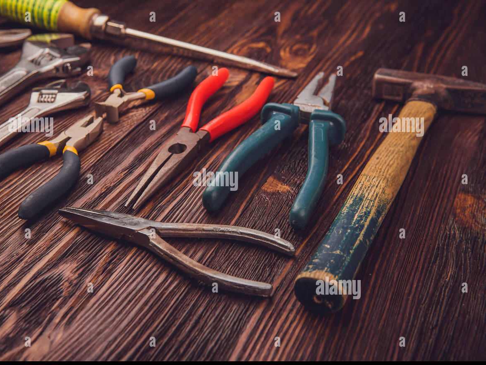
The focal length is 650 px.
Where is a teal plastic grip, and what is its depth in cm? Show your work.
Pixel: (316, 163)
Endpoints: (298, 228), (331, 112)
Size in the image = √((331 - 298)² + (228 - 112)²) = 121 px
Physical size ≈ 7.9 cm
Depth = focal length × physical size / size in the image = 650 × 7.9 / 121 = 42.4 cm
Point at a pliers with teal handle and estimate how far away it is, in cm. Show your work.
Pixel: (276, 133)
Endpoints: (209, 211), (334, 85)
Size in the image = √((334 - 209)² + (211 - 85)²) = 177 px
Physical size ≈ 12.0 cm
Depth = focal length × physical size / size in the image = 650 × 12.0 / 177 = 44.1 cm
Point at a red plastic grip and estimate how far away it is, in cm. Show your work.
Pixel: (240, 111)
Endpoints: (210, 135), (273, 85)
Size in the image = √((273 - 210)² + (135 - 85)²) = 80 px
Physical size ≈ 6.0 cm
Depth = focal length × physical size / size in the image = 650 × 6.0 / 80 = 48.8 cm
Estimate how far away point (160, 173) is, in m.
0.43
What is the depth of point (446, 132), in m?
0.49
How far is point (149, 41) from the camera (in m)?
0.59
